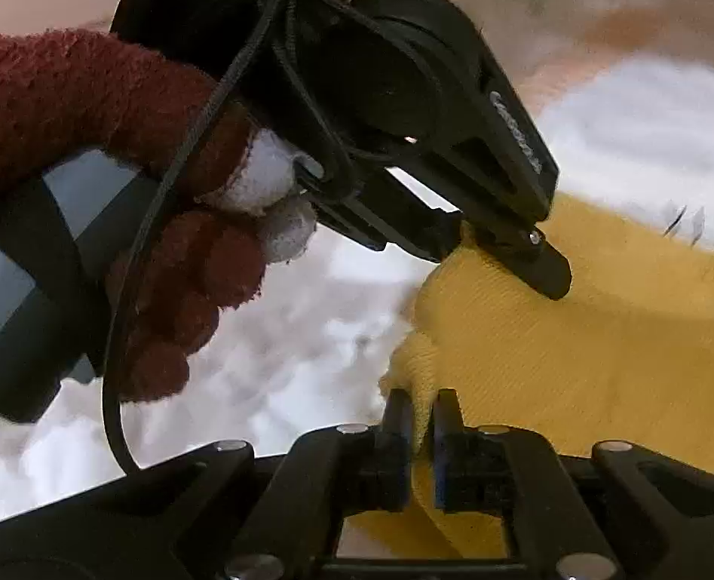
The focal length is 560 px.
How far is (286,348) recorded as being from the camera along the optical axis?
0.27m

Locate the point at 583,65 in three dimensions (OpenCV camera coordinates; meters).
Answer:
(0.290, -0.295, 0.653)

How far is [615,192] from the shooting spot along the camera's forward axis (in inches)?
14.21

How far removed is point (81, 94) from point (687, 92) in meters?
0.66

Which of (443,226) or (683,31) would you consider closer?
(443,226)

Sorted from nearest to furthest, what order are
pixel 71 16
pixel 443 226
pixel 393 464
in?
pixel 393 464 < pixel 443 226 < pixel 71 16

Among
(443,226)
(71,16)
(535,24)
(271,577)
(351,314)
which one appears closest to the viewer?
(271,577)

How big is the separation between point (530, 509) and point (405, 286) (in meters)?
0.23

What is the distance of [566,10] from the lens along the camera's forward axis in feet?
2.64

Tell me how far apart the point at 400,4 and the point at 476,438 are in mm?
96

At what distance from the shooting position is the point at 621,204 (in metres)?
0.35

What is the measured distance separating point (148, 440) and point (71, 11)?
2.303ft

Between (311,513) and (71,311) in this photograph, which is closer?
(311,513)

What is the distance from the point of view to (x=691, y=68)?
0.62 metres

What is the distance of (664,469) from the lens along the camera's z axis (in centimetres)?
7.7

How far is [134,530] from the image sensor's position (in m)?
0.07

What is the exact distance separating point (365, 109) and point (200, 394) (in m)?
0.16

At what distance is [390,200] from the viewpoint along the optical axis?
0.20m

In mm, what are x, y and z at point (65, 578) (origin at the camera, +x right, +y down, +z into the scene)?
(-35, 34, 54)

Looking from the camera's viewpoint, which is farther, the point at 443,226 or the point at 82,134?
the point at 443,226

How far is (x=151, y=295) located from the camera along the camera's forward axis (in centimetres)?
12.2

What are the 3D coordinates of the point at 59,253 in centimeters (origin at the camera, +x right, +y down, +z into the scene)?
(-6.0, -0.7, 10.2)

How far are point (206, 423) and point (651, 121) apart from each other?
499 mm
